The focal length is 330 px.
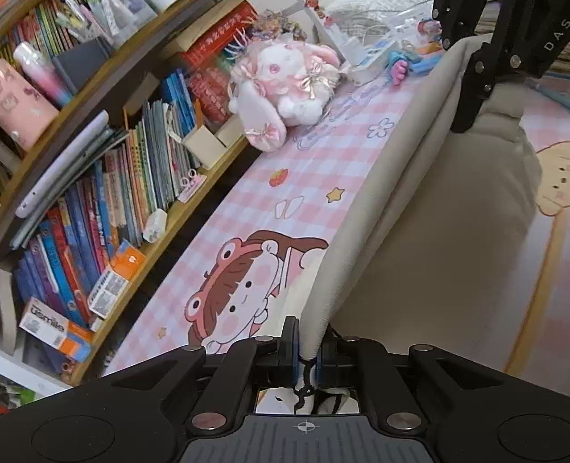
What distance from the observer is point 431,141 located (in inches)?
4.95

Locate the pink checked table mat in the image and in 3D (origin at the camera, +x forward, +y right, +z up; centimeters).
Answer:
(307, 167), at (49.1, 3.3, 9.5)

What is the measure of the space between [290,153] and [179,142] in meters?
0.224

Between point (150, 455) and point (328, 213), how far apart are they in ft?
1.211

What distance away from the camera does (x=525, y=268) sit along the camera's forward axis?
0.702ft

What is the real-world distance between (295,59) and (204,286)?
41.0 centimetres

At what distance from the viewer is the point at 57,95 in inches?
16.32

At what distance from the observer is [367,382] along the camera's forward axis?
0.244ft

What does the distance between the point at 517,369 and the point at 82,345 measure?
2.080ft

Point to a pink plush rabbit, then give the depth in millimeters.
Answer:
(285, 87), 531 millimeters

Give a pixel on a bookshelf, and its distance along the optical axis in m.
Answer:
[84,185], 0.523 m

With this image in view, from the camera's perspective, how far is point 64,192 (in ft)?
1.666

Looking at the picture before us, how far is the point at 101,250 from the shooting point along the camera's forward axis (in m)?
0.565

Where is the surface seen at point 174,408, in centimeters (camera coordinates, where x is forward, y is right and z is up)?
(6.6, -2.6, -4.0)

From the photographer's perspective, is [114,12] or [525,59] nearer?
[525,59]

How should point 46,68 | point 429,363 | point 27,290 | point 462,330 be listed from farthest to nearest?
point 27,290 → point 46,68 → point 462,330 → point 429,363

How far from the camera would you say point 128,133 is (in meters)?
0.510

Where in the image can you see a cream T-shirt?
[432,212]

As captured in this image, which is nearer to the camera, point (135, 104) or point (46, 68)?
point (46, 68)

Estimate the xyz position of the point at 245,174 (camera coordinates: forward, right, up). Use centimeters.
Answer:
(60.7, -7.2, 10.5)

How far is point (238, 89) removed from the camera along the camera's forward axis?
55.2 cm
